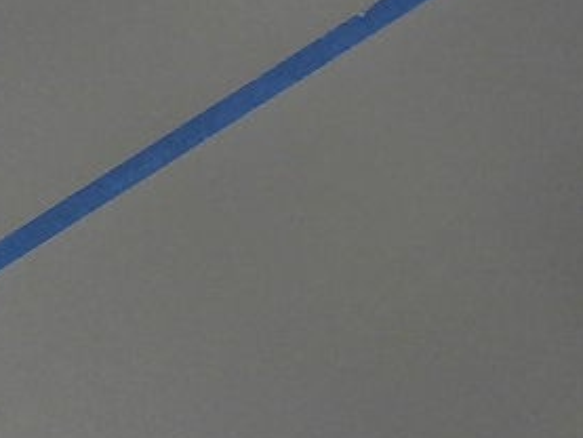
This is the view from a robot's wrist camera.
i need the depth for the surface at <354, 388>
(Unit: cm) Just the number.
38.1
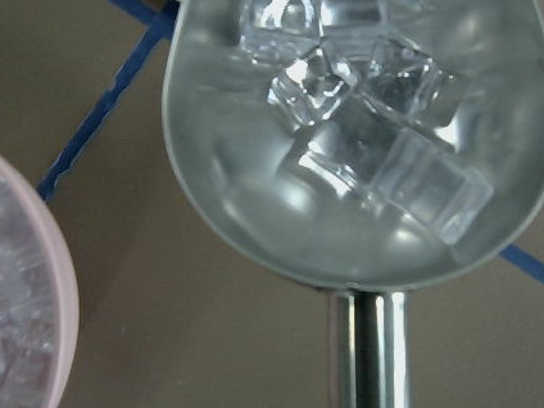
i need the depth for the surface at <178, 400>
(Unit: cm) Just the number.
34.0
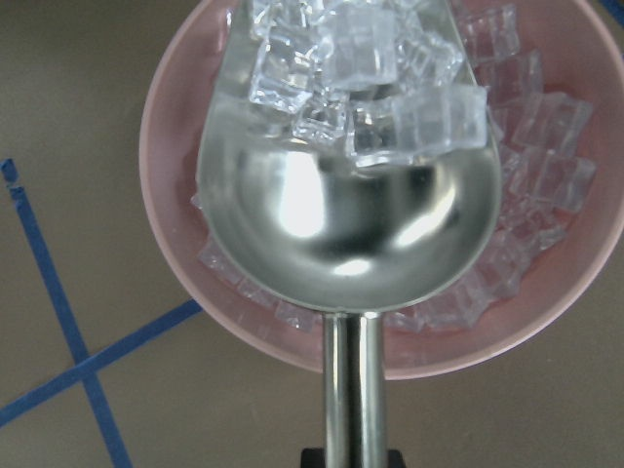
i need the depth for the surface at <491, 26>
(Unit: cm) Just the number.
21.7
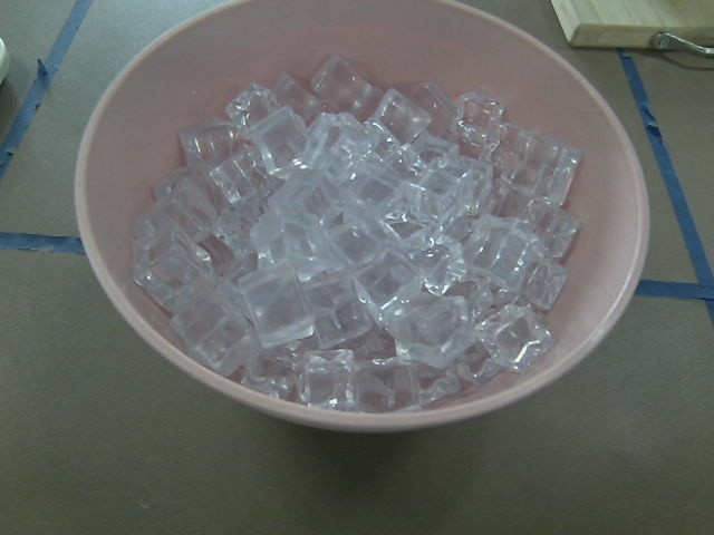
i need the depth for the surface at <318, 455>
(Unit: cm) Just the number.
22.7
